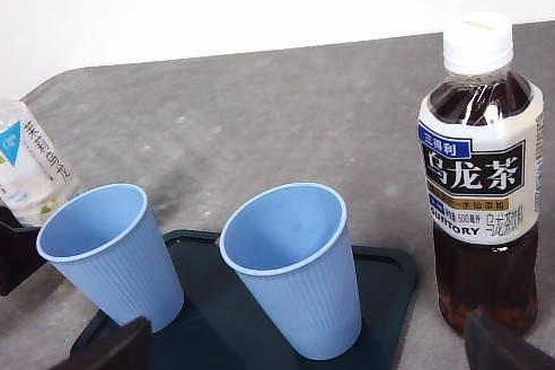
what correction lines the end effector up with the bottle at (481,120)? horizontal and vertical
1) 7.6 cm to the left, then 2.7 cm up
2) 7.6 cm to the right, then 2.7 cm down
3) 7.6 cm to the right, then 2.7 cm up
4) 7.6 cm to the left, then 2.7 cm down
3
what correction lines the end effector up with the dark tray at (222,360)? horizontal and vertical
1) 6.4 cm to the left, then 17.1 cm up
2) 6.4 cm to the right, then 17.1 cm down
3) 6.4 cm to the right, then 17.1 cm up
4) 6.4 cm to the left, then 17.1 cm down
4
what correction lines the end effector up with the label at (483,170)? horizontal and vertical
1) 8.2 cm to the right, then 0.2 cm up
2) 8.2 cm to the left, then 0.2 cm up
1
